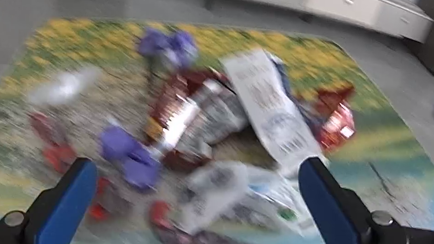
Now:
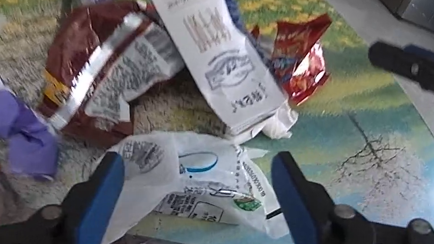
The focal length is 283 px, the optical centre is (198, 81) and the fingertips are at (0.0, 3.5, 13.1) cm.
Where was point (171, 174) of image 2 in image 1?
[240, 190]
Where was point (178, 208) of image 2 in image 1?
[240, 215]
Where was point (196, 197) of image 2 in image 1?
[253, 208]
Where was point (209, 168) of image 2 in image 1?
[264, 188]
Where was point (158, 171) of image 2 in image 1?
[231, 188]
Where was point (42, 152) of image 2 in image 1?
[150, 172]
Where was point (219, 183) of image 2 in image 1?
[270, 199]
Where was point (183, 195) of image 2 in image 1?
[244, 206]
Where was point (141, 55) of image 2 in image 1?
[219, 112]
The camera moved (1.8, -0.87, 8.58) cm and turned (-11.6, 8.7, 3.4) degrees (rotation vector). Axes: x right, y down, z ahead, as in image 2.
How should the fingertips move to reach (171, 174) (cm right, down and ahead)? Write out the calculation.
Same point in image 1: (240, 190)
Lens distortion: too large to triangulate
Estimated depth ≈ 12.5 cm
Right of the camera ≈ -1.3 cm
Down from the camera ≈ 4.3 cm
Offset = (right, down, depth) - fingertips = (-1.3, 4.3, 12.5) - (0.0, 3.5, 13.1) = (-1.3, 0.8, -0.6) cm
Between the fingers? yes
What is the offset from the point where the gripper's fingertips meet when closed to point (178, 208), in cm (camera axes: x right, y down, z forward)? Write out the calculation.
Same point in image 1: (240, 215)
Lens distortion: too large to triangulate
Estimated depth ≈ 15.5 cm
Right of the camera ≈ -1.2 cm
Down from the camera ≈ 7.5 cm
Offset = (right, down, depth) - fingertips = (-1.2, 7.5, 15.5) - (0.0, 3.5, 13.1) = (-1.2, 4.0, 2.4) cm
Between the fingers? no
